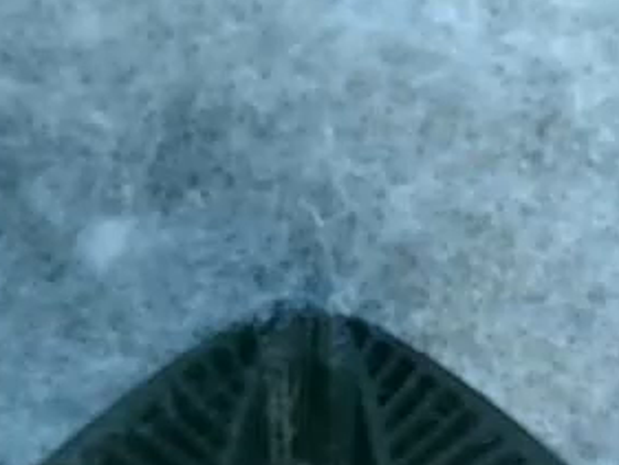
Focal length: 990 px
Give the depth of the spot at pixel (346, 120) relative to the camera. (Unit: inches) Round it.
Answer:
5 inches.
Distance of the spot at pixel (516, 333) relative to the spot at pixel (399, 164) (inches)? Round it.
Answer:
1 inch.
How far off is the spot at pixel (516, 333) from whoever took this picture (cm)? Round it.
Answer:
13 centimetres.
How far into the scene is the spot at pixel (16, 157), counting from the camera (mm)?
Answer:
124 millimetres.
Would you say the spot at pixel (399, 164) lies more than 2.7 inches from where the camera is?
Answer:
Yes.
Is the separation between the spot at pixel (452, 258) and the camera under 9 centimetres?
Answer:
No.
